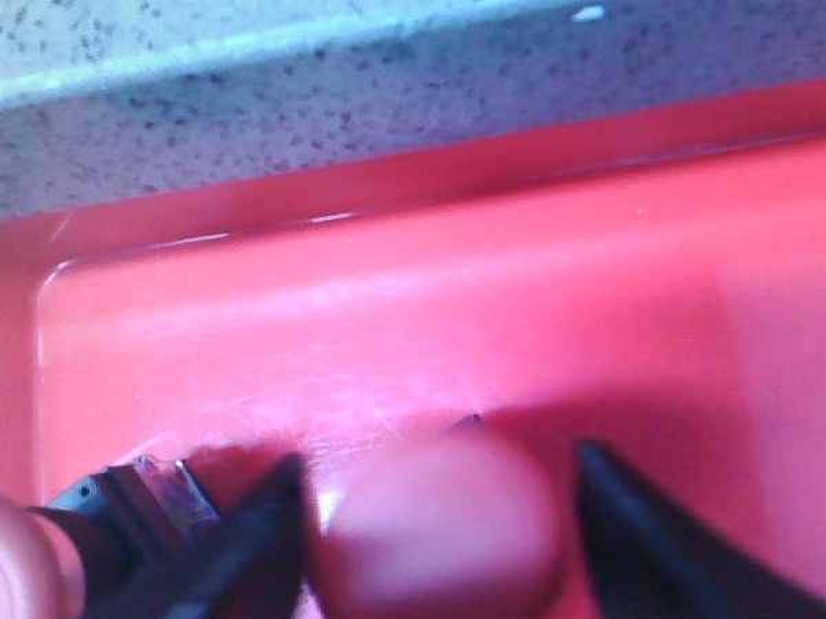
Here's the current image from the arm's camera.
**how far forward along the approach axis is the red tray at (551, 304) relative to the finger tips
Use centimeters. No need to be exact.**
6cm in the pointing direction.

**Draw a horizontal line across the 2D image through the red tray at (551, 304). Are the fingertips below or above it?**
In the 2D image, the fingertips are below the red tray at (551, 304).

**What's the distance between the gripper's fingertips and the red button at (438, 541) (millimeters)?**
The gap is 25mm.

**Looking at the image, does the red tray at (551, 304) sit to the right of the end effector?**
Yes

